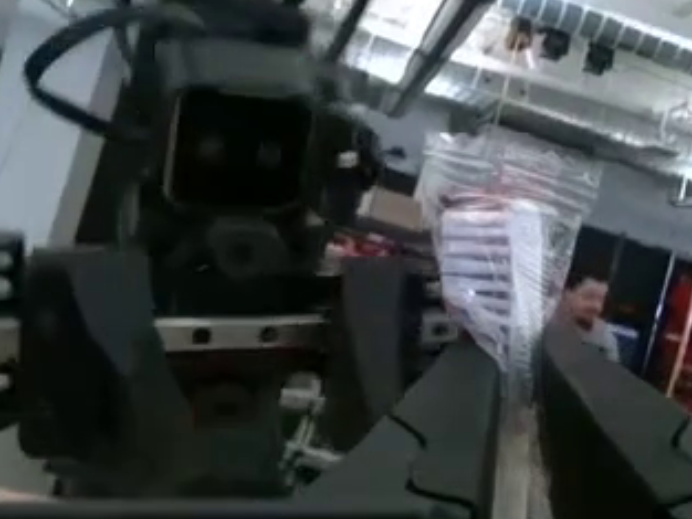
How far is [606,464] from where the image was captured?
0.069m

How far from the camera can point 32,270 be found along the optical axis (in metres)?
0.201

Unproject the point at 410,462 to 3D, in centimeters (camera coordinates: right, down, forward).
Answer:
(0.6, 1.8, 6.4)

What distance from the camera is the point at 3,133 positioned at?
15.750 feet

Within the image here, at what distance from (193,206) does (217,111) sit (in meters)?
0.032

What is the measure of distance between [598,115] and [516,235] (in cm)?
488.4

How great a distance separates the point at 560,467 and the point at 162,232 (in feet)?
0.571

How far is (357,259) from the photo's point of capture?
22.9 cm

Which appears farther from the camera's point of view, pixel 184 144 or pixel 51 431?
pixel 184 144

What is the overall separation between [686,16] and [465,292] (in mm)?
4338

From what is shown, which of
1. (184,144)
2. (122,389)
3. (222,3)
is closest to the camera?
(122,389)

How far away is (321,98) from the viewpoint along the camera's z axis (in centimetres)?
23.4

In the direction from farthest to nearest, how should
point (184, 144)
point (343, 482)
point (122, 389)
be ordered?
1. point (184, 144)
2. point (122, 389)
3. point (343, 482)

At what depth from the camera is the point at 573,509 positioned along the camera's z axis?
8.1 centimetres

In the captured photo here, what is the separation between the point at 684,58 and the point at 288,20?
13.836 ft

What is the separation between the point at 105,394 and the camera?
19.0 cm

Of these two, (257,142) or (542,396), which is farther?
(257,142)

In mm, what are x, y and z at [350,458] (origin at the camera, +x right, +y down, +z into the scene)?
(1, 18, 66)

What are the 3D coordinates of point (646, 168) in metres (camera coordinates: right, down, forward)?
(2.067, -0.622, 4.642)

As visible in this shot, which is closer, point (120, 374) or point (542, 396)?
point (542, 396)

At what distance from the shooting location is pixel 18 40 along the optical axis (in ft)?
15.652

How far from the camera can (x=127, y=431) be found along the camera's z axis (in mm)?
179
